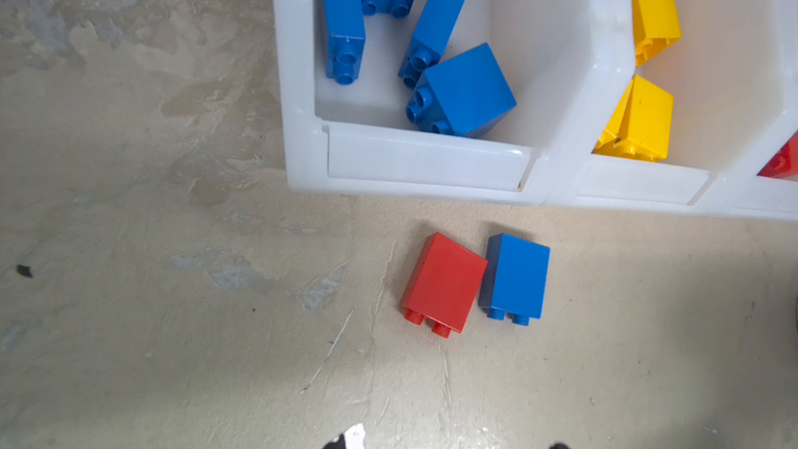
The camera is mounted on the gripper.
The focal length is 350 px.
Prompt: Does the red lego @ (446, 277) span more than 1 cm in width? Return a boolean.
Response: True

Prompt: To drag the red lego @ (446, 277) across to the small blue brick @ (338, 0), does it go up or down in the image?
Response: Up

